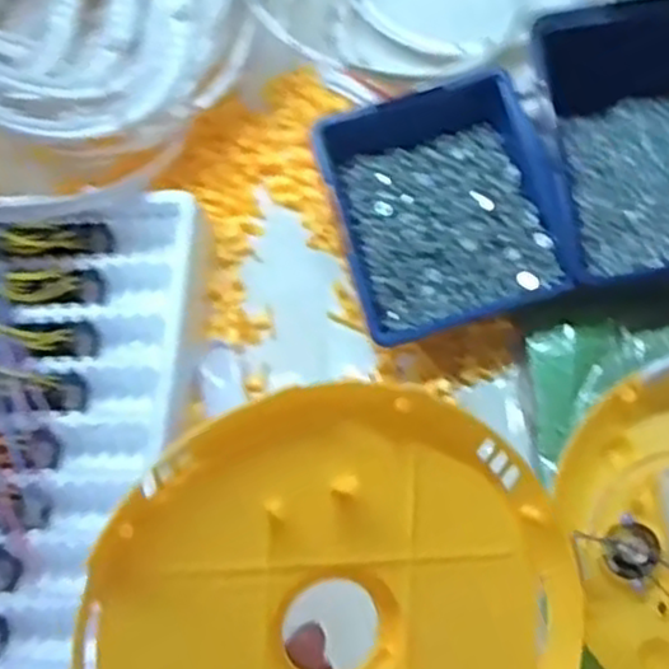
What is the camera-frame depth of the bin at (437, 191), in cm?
51.1
